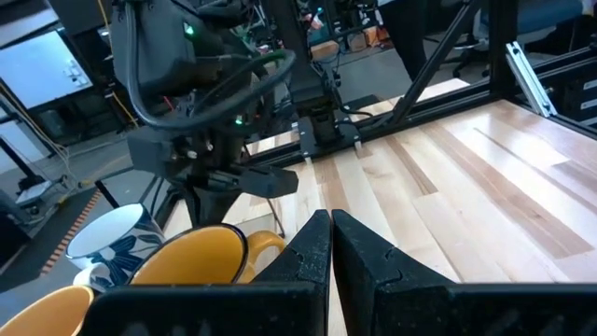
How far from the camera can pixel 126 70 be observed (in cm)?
23.0

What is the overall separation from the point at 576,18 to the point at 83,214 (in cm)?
456.0

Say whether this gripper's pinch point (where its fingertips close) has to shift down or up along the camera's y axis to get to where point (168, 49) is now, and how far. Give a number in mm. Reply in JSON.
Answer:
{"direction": "up", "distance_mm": 104}

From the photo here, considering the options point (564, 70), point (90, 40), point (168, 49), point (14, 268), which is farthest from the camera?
point (90, 40)

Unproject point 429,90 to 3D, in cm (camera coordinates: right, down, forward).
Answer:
(32.8, -20.6, 76.7)

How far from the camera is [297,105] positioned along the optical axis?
0.580 m

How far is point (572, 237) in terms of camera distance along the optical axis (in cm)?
32.5

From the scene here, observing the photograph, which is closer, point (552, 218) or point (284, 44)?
point (552, 218)

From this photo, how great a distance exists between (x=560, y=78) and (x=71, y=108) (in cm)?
582.4

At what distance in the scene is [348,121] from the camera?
0.687m

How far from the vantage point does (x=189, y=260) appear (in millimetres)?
279

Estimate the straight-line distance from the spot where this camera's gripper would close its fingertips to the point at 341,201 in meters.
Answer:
0.399

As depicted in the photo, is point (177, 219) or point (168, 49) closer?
point (168, 49)

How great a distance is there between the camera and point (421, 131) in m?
0.617

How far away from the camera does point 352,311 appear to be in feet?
0.253

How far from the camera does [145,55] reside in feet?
0.718

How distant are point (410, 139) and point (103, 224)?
530 mm

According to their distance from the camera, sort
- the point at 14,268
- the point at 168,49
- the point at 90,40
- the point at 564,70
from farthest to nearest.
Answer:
the point at 90,40
the point at 14,268
the point at 564,70
the point at 168,49

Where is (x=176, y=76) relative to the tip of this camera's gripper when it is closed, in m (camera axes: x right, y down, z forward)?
(-0.099, -0.087, 0.105)

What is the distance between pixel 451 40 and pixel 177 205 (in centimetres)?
65.3

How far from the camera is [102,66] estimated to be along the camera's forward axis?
4171 millimetres

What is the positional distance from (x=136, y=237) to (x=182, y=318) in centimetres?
32.5

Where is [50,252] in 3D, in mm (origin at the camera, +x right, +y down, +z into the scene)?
(-2094, 684, 2491)

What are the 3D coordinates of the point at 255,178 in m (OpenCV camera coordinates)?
(-0.042, 0.007, 0.274)

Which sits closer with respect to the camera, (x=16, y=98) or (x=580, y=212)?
(x=580, y=212)

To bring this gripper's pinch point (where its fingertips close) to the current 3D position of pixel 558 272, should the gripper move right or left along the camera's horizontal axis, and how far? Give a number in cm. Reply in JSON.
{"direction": "right", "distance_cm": 24.8}

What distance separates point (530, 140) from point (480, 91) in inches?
8.07
